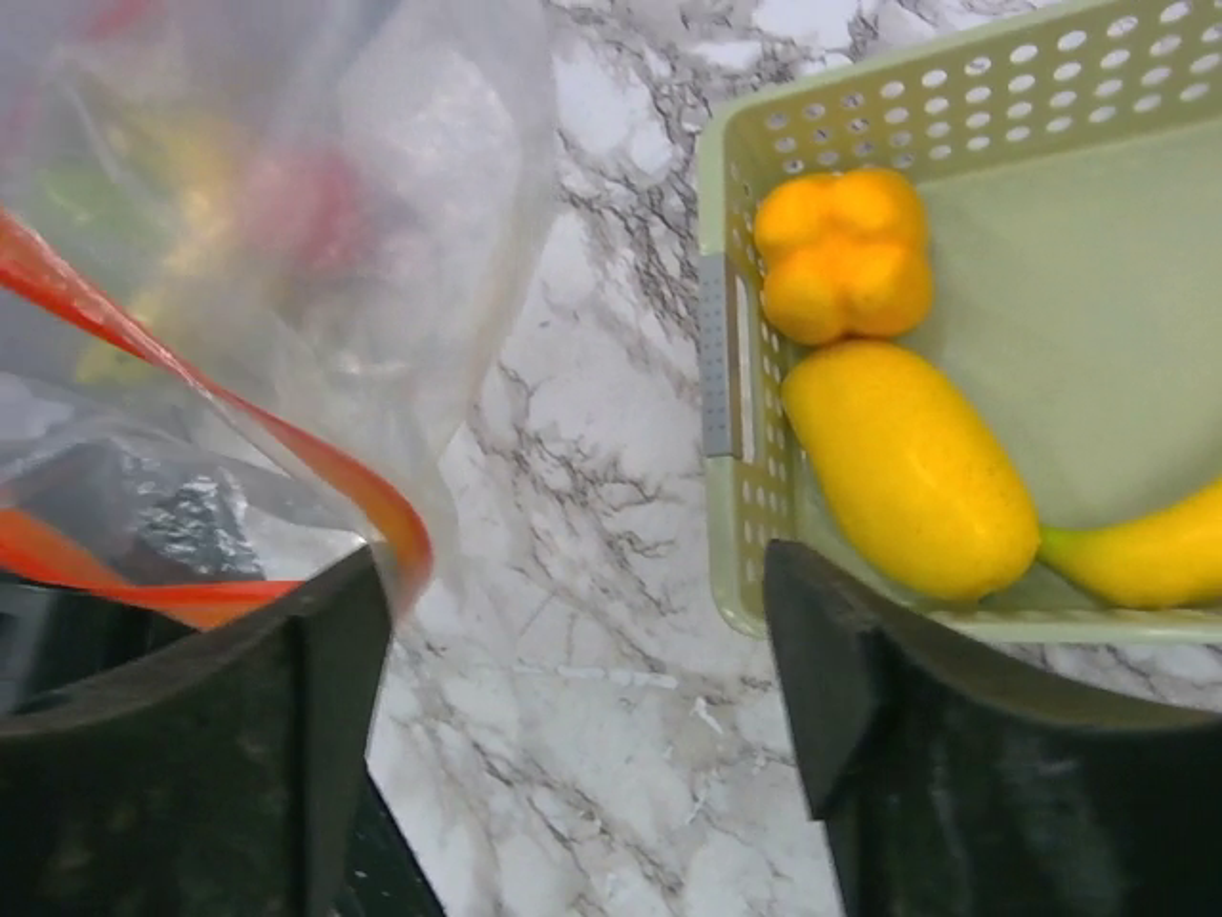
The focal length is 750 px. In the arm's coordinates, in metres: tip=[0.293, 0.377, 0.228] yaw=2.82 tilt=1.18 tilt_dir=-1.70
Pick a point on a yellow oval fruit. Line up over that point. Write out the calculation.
Yellow oval fruit: pixel (907, 469)
Spot straight below the gripper: (746, 597)
Offset right in the image ≈ 0.056 m
Offset up in the image ≈ 0.044 m
Image right, in the arm's axes = (cos(yaw), sin(yaw)) = (cos(2.82), sin(2.82)) = (-0.949, 0.316)
Image up, in the arm's axes = (-sin(yaw), cos(yaw)) = (-0.316, -0.949)
Move = offset right × image right + offset up × image up = 0.056 × (-0.949, 0.316) + 0.044 × (-0.316, -0.949) = (-0.067, -0.024) m
New position = tip + move = (0.293, 0.377) + (-0.067, -0.024) = (0.226, 0.353) m
Length of the move = √((-0.067)² + (-0.024)²) = 0.071 m
Lined up before the move (within 0.02 m)? 0.071 ≥ 0.02, so no
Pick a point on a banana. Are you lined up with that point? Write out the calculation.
Banana: pixel (1148, 554)
Spot straight below the gripper: (746, 597)
Offset right in the image ≈ 0.128 m
Offset up in the image ≈ 0.012 m
Image right, in the arm's axes = (cos(yaw), sin(yaw)) = (cos(2.82), sin(2.82)) = (-0.949, 0.316)
Image up, in the arm's axes = (-sin(yaw), cos(yaw)) = (-0.316, -0.949)
Move = offset right × image right + offset up × image up = 0.128 × (-0.949, 0.316) + 0.012 × (-0.316, -0.949) = (-0.125, 0.029) m
New position = tip + move = (0.293, 0.377) + (-0.125, 0.029) = (0.168, 0.406) m
Length of the move = √((-0.125)² + 0.029²) = 0.128 m
Lined up (within 0.02 m)? 0.128 ≥ 0.02, so no
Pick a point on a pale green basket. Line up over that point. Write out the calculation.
Pale green basket: pixel (736, 384)
Spot straight below the gripper: (746, 597)
Offset right in the image ≈ 0.000 m
Offset up in the image ≈ 0.079 m
Image right, in the arm's axes = (cos(yaw), sin(yaw)) = (cos(2.82), sin(2.82)) = (-0.949, 0.316)
Image up, in the arm's axes = (-sin(yaw), cos(yaw)) = (-0.316, -0.949)
Move = offset right × image right + offset up × image up = 0.000 × (-0.949, 0.316) + 0.079 × (-0.316, -0.949) = (-0.025, -0.075) m
New position = tip + move = (0.293, 0.377) + (-0.025, -0.075) = (0.268, 0.302) m
Length of the move = √((-0.025)² + (-0.075)²) = 0.079 m
Lined up before the move (within 0.02 m)? 0.079 ≥ 0.02, so no
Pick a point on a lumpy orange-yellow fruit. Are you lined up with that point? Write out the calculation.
Lumpy orange-yellow fruit: pixel (844, 253)
Spot straight below the gripper: (746, 597)
Offset right in the image ≈ 0.045 m
Offset up in the image ≈ 0.118 m
Image right, in the arm's axes = (cos(yaw), sin(yaw)) = (cos(2.82), sin(2.82)) = (-0.949, 0.316)
Image up, in the arm's axes = (-sin(yaw), cos(yaw)) = (-0.316, -0.949)
Move = offset right × image right + offset up × image up = 0.045 × (-0.949, 0.316) + 0.118 × (-0.316, -0.949) = (-0.080, -0.098) m
New position = tip + move = (0.293, 0.377) + (-0.080, -0.098) = (0.213, 0.279) m
Length of the move = √((-0.080)² + (-0.098)²) = 0.127 m
Lined up (within 0.02 m)? 0.127 ≥ 0.02, so no
